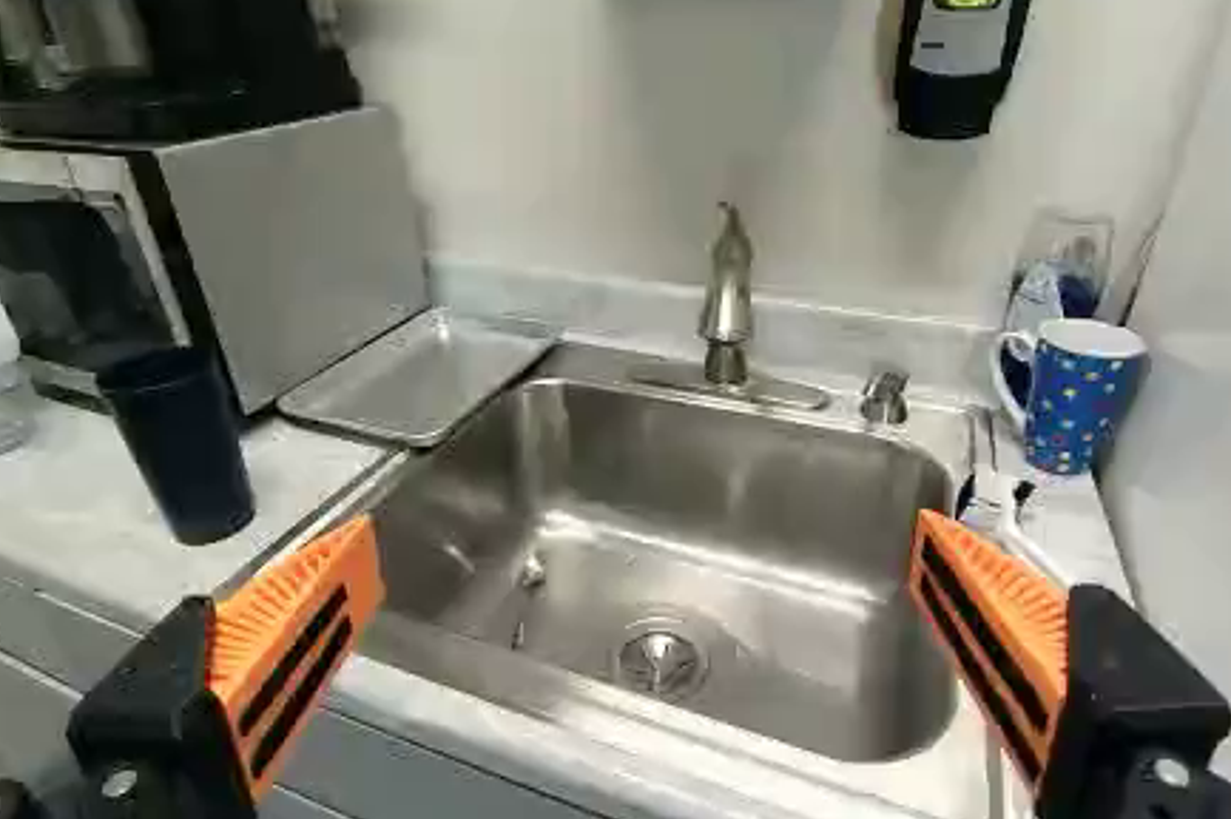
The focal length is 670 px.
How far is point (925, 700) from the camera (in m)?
0.492
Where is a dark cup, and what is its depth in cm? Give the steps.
Location: (169, 393)
Opposite edges: (146, 353), (231, 533)
Size in the image = √((231 − 146)² + (533 − 353)²) = 199 px
Real size ≈ 17.4 cm
Distance = focal length × real size / size in the image = 670 × 17.4 / 199 = 58.6 cm
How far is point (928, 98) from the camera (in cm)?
63.8
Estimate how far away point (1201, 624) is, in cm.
42.9
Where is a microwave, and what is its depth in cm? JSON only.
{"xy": [262, 248], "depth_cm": 72.6}
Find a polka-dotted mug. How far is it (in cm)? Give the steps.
Location: (1084, 362)
Opposite edges: (1071, 319), (1071, 473)
Size in the image = 473 − 319 = 154 px
Real size ≈ 15.0 cm
Distance = focal length × real size / size in the image = 670 × 15.0 / 154 = 65.3 cm
